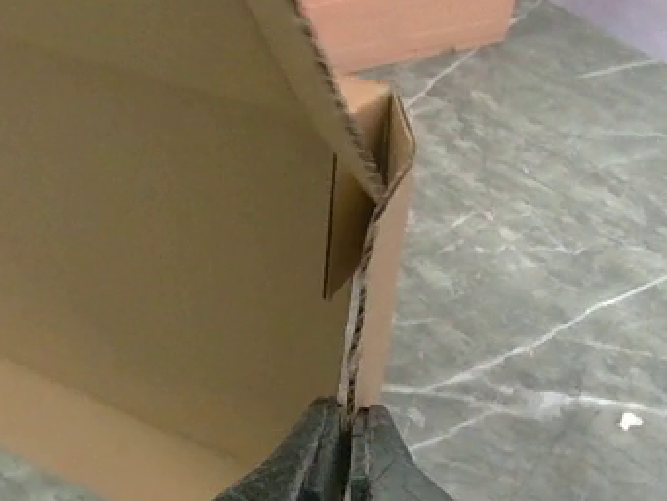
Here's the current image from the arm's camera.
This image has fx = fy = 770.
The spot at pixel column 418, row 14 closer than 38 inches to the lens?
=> yes
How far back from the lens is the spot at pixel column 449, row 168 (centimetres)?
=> Close to 39.9 centimetres.
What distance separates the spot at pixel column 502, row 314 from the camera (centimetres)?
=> The spot at pixel column 502, row 314 sits about 33.0 centimetres away.
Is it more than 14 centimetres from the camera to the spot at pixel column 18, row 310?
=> yes
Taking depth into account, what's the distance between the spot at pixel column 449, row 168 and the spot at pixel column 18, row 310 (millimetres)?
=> Around 224 millimetres.
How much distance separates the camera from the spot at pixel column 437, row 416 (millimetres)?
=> Roughly 292 millimetres from the viewpoint.
